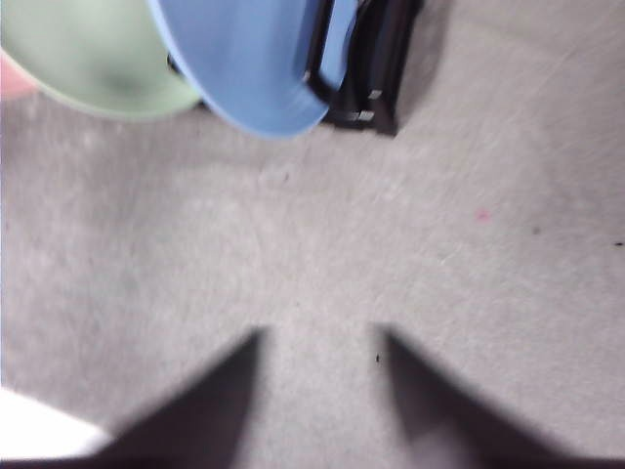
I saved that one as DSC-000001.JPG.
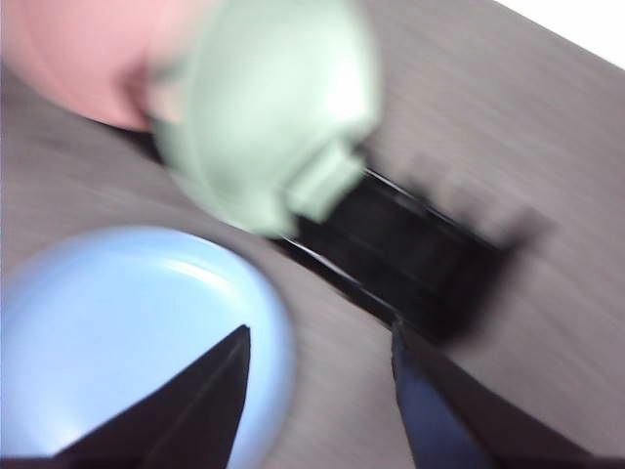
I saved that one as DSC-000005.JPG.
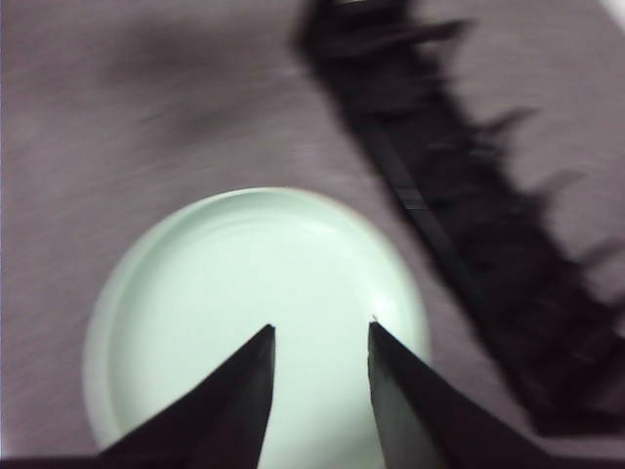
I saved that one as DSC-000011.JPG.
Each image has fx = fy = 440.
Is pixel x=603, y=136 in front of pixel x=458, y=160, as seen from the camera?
no
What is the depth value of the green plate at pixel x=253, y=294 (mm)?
312
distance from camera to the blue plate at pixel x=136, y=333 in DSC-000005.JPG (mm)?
320
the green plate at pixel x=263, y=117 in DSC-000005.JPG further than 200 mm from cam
yes
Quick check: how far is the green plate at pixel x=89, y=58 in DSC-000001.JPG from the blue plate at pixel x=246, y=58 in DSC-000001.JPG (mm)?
152
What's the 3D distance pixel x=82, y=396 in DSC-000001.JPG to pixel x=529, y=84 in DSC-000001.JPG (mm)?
455
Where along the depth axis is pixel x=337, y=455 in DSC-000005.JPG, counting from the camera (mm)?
304
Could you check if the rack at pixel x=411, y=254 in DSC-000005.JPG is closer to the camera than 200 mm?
no
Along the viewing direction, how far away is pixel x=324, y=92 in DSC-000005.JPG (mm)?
382
